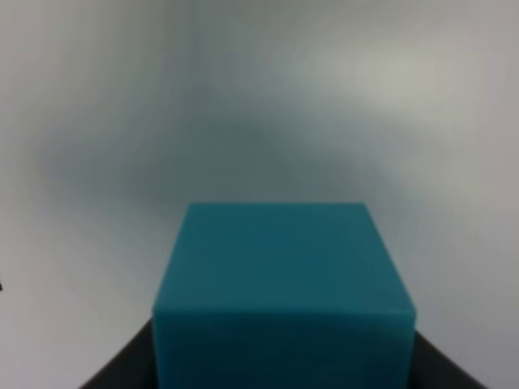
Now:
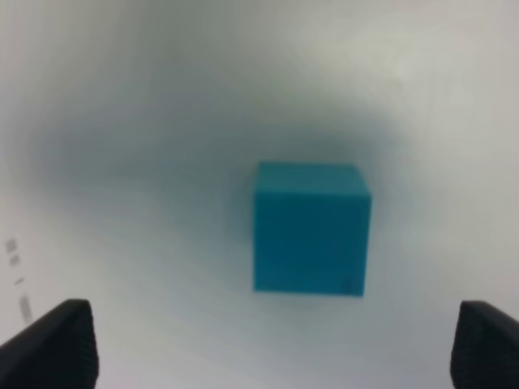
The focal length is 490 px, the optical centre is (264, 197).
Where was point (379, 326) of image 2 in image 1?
[366, 140]
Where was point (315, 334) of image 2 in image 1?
[296, 149]
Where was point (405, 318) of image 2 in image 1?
[396, 131]
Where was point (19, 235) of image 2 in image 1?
out of view
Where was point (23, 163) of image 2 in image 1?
out of view
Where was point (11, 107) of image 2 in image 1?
out of view
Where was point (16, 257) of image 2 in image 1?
out of view
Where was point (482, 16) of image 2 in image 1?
out of view
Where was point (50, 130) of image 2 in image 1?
out of view
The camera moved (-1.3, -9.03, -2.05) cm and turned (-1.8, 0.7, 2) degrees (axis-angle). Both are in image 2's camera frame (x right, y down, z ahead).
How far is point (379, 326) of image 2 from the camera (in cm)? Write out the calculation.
In image 1: (366, 140)
Lens distortion: small
With the camera's turn undone = (366, 140) rotated by (1.8, -0.7, -2) degrees = (358, 121)
Shift in y = 121 - 326 = -205 px
Pixels from centre = 121 - 197 = -76 px
Depth = (focal length · move down - pixels from centre · move ahead) / shift = (490 · (-9.03) - (-76) · (-2.05)) / (-205) = (-4424.7 - 155.8) / (-205) = -4580.5 / (-205) = 22.3 cm
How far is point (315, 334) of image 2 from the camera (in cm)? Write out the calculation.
In image 1: (296, 149)
Lens distortion: small
With the camera's turn undone = (296, 149) rotated by (1.8, -0.7, -2) degrees = (288, 132)
Shift in y = 132 - 334 = -202 px
Pixels from centre = 132 - 197 = -65 px
Depth = (focal length · move down - pixels from centre · move ahead) / shift = (490 · (-9.03) - (-65) · (-2.05)) / (-202) = (-4424.7 - 133.25) / (-202) = -4557.95 / (-202) = 22.6 cm
